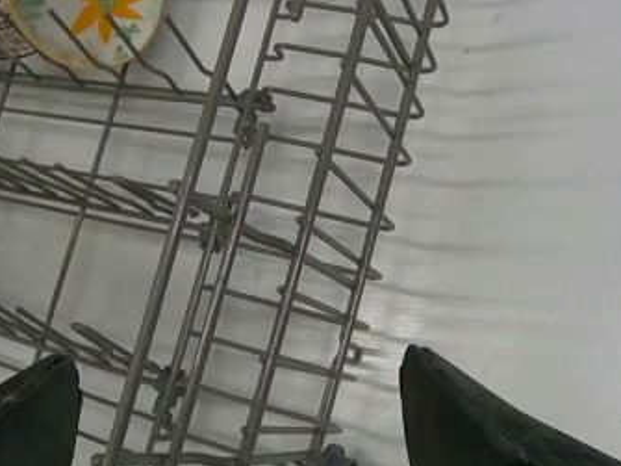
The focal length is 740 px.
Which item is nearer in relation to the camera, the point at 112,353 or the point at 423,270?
the point at 423,270

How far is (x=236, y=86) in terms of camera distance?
0.500m

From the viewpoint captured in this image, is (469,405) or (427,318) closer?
(469,405)

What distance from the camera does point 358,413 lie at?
437 mm

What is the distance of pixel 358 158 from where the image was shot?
0.457 meters

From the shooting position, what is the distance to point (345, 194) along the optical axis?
0.452 m

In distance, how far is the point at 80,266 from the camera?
51.0 cm

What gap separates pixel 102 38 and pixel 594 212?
34.1 centimetres

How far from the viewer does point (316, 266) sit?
16.86 inches

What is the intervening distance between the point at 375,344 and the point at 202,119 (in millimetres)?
244

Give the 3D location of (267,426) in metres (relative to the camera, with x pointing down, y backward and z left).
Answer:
(0.117, -0.436, 0.026)

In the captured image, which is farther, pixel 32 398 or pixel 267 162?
pixel 267 162

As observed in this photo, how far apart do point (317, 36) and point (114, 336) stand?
0.793ft

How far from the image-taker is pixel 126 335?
485mm

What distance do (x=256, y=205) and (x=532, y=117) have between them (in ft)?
0.574

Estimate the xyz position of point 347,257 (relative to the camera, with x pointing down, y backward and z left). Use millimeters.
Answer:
(15, -437, -21)

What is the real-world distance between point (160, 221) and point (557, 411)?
27.0 centimetres

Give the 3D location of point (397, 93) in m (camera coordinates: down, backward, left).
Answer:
(-0.087, -0.473, -0.054)

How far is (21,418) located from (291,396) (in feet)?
1.106

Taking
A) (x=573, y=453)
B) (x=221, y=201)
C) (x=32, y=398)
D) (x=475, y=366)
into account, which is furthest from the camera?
(x=221, y=201)

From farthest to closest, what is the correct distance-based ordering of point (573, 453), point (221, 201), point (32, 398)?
point (221, 201) → point (32, 398) → point (573, 453)

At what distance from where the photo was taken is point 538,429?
0.101 m

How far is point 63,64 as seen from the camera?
0.480 m
